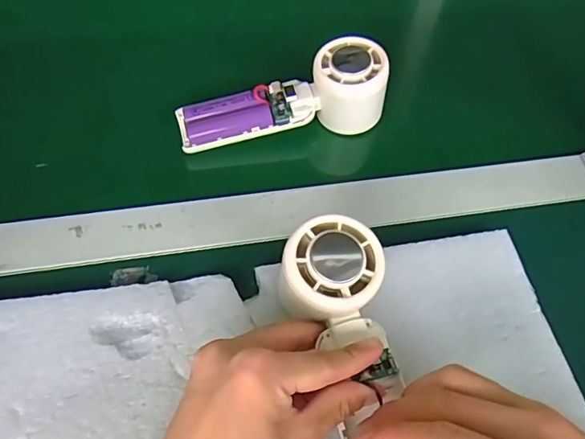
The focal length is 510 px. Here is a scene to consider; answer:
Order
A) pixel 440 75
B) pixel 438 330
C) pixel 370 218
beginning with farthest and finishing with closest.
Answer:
pixel 440 75 → pixel 370 218 → pixel 438 330

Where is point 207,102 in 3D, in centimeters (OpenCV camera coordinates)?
(-6.6, -9.1, 39.7)

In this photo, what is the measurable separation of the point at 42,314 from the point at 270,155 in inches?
8.04

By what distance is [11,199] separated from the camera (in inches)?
21.69

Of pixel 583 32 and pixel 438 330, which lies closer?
pixel 438 330

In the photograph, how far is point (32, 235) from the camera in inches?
13.81

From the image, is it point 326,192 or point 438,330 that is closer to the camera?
point 438,330

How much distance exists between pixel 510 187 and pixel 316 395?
0.239 m

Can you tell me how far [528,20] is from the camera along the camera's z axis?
2.178 ft

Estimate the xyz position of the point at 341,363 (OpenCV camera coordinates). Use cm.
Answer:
(2.4, 7.1, 25.4)

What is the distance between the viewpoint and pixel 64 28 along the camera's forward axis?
24.62 inches

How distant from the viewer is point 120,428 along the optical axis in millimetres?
283

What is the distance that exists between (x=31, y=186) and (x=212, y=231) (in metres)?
0.322

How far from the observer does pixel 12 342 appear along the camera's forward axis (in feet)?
0.990

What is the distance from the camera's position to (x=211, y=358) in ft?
0.773

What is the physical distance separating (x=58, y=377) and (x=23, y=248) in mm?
101

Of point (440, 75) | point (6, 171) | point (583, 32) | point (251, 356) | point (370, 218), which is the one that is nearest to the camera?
point (251, 356)

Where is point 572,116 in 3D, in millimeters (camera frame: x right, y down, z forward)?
(362, -133, 663)

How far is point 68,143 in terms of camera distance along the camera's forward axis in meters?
0.614

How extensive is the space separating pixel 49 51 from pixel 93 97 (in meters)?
0.070

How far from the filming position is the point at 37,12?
61.0cm

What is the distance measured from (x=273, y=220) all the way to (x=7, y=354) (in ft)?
0.611
